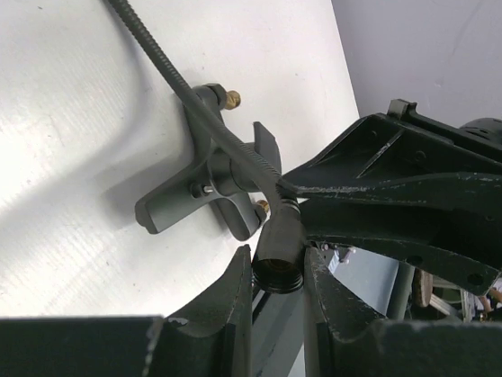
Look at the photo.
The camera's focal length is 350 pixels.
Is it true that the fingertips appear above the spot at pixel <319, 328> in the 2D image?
Yep.
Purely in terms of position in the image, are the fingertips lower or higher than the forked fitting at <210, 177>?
The fingertips are lower in the image.
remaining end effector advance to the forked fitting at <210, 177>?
Close to 16.4 cm.
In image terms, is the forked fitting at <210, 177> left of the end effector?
Yep
